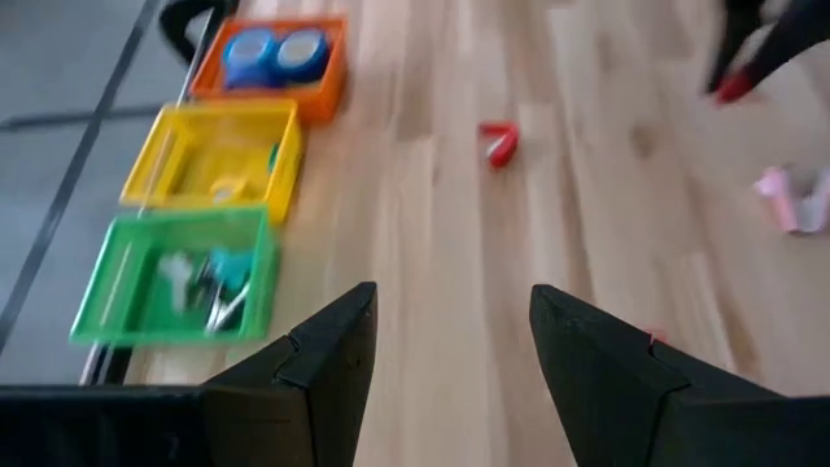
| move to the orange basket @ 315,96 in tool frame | Left: 4.4 inches, then up: 1.7 inches, then forward: 13.5 inches. |
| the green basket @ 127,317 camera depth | 14.7 inches. |
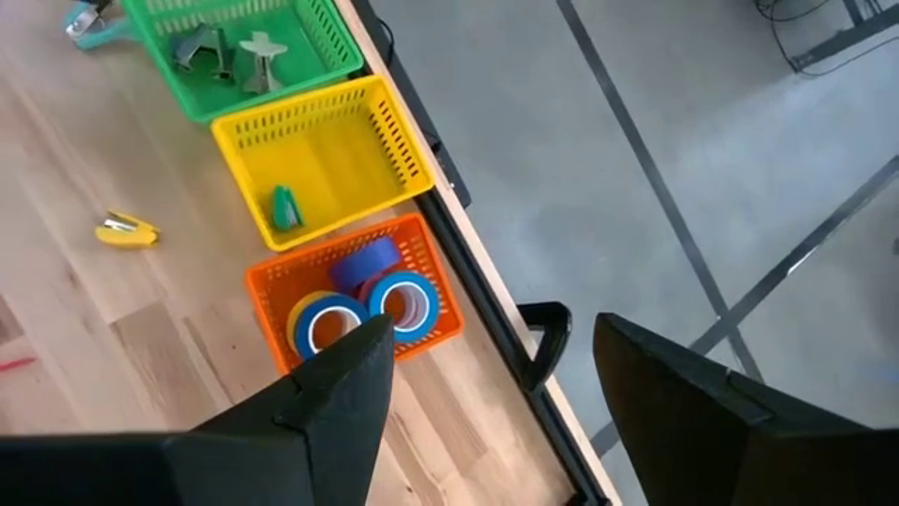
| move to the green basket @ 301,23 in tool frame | Left: 6.5 inches, then up: 4.4 inches, then forward: 15.6 inches. |
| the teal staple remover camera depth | 14.3 inches. |
